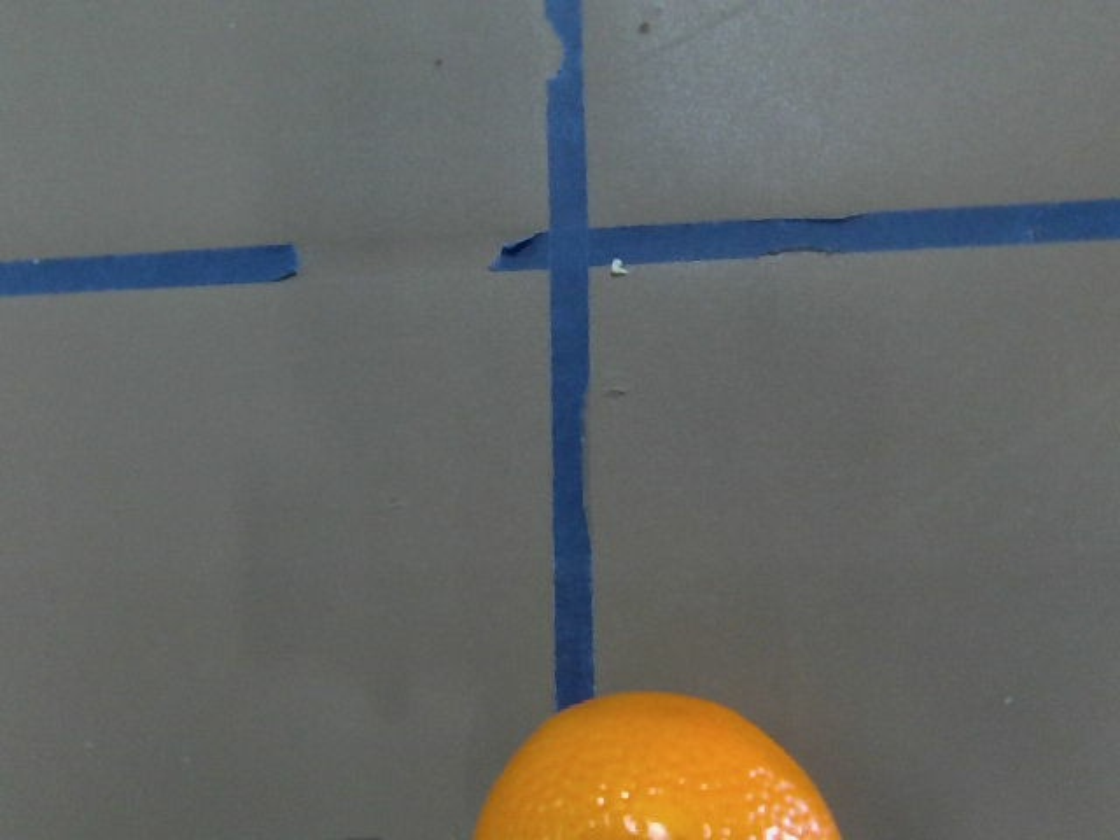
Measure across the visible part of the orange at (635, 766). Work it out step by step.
Actual span ~ 6.0 cm
Endpoints: (506, 766), (798, 766)
Span in the image = 798 - 506 = 292 px
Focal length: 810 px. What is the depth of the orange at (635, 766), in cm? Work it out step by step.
Distance = focal length * actual span / span in the image = 810 * 6.0 / 292 = 16.6 cm
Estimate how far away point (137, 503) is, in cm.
21.6
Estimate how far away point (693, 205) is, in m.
0.206
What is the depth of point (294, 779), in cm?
20.6
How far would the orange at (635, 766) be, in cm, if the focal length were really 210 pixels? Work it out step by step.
Distance = focal length * actual span / span in the image = 210 * 6.0 / 292 = 4.3 cm
